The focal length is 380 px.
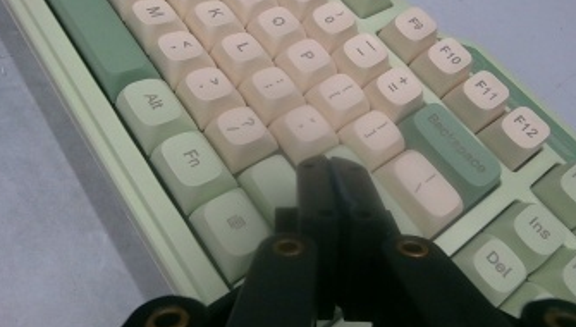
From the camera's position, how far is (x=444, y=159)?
0.121 metres

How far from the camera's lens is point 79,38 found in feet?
0.423

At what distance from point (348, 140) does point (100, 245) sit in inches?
3.43

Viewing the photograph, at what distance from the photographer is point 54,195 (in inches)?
4.93

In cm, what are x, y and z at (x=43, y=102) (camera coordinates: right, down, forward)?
(-9.1, -2.3, 14.2)

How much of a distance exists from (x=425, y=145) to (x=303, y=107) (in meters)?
0.043

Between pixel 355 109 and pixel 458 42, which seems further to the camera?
pixel 458 42

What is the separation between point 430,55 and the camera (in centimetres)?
14.2

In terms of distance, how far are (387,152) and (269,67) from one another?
1.96 inches

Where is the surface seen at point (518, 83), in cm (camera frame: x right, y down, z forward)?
(9.6, -3.3, 15.5)

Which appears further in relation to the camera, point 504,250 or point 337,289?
point 504,250

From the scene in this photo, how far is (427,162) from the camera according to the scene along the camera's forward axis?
0.120 m

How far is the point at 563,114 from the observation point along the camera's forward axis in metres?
0.200

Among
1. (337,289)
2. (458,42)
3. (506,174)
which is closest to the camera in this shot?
(337,289)

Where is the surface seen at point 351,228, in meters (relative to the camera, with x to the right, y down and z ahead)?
(0.013, 0.013, 0.075)

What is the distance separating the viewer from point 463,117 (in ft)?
0.449

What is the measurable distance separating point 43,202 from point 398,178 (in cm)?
11.5

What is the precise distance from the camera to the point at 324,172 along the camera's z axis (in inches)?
3.61

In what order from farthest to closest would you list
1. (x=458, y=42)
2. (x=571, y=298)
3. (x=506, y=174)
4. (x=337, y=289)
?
(x=458, y=42) → (x=506, y=174) → (x=571, y=298) → (x=337, y=289)

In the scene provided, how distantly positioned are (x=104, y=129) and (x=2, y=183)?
41mm

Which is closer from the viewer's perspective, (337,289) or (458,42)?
(337,289)

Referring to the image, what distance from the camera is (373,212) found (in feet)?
0.255

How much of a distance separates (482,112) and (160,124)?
11.0 cm
